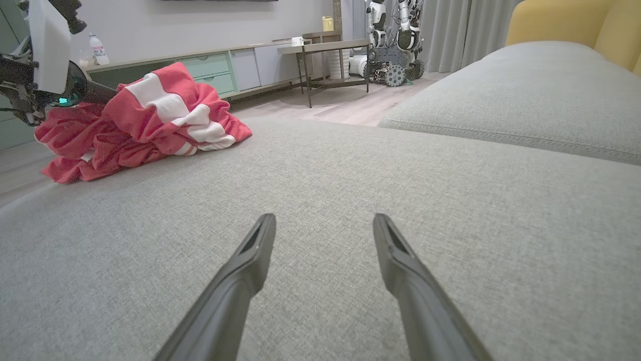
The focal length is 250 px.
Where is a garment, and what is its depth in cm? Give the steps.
Position in the image: (166, 118)
Endpoints: (130, 84), (149, 162)
Apparent size = √((149 - 130)² + (162 - 84)²) = 80 px
True size ≈ 9.2 cm
Distance from the camera = focal length · true size / apparent size = 250 · 9.2 / 80 = 28.8 cm
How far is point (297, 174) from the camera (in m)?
0.220
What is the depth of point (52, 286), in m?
0.151
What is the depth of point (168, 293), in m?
0.130
